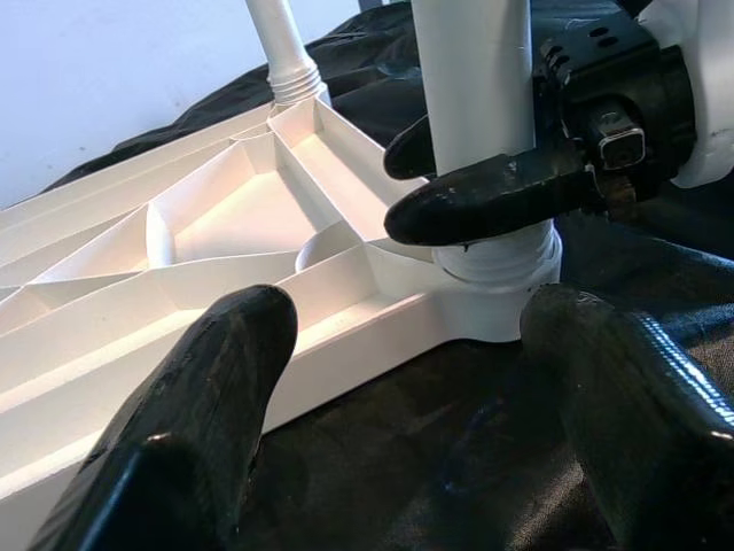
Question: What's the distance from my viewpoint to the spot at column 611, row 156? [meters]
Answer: roughly 0.136 meters

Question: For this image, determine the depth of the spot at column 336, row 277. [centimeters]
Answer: roughly 22.8 centimeters

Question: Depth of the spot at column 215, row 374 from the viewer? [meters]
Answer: roughly 0.067 meters

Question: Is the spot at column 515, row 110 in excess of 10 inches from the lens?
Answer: nope

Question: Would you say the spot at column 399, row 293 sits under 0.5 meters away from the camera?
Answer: yep

